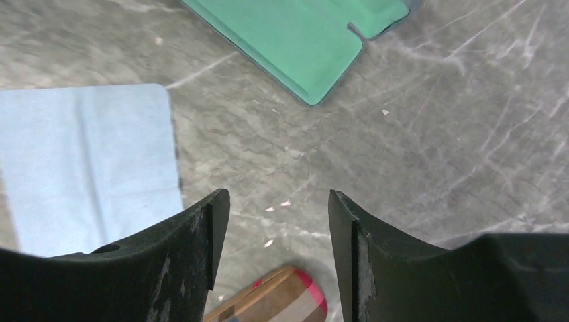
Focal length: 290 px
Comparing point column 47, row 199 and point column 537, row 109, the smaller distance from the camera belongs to point column 47, row 199.
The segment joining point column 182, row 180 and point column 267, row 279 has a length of 0.112 m.
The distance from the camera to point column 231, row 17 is 0.222 m.
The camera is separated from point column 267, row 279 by 0.253 m.
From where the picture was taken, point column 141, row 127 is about 0.230 m away.
